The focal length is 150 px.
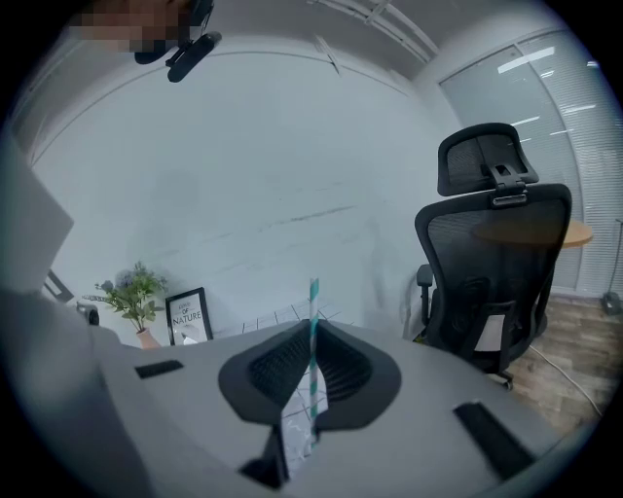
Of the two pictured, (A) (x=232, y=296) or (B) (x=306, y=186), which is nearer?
(A) (x=232, y=296)

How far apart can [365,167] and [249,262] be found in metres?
0.710

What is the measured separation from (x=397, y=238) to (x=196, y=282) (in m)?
0.967

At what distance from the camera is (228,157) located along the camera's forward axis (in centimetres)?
45.6

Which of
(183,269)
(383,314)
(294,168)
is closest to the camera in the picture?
(183,269)

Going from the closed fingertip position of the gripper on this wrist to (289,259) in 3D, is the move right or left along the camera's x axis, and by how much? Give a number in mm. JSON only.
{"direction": "left", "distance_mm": 83}

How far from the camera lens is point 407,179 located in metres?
0.821

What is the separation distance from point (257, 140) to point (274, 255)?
46.9cm

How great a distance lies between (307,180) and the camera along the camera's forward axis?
0.572 m

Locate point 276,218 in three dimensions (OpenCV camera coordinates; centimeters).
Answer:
(-13.5, -11.3, 53.0)

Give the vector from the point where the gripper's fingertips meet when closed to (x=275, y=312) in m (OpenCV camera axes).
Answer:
(-0.133, 0.187, 0.410)

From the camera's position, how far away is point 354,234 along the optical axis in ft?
2.155

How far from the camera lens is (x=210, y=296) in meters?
0.443

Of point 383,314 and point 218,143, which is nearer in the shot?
point 218,143

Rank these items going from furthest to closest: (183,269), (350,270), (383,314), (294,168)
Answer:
(383,314)
(350,270)
(294,168)
(183,269)

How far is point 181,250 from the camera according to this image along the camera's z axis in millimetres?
406

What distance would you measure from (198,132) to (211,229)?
1.348ft

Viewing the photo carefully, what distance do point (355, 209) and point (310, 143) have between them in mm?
368

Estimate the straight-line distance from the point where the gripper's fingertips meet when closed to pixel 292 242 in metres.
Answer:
0.458

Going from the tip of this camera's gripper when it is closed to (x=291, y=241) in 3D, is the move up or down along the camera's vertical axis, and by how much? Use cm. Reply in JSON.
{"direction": "up", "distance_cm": 8.0}

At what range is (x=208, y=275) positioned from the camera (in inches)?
17.41

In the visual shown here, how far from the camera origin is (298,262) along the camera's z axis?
56.1 cm

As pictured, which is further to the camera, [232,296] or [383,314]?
[383,314]

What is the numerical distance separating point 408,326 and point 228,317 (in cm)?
107.6

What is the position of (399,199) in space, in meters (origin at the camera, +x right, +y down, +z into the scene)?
(0.514, -0.292, 0.781)

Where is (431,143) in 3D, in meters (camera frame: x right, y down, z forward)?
(1.175, -1.048, 1.033)

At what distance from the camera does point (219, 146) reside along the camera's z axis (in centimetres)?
44.0
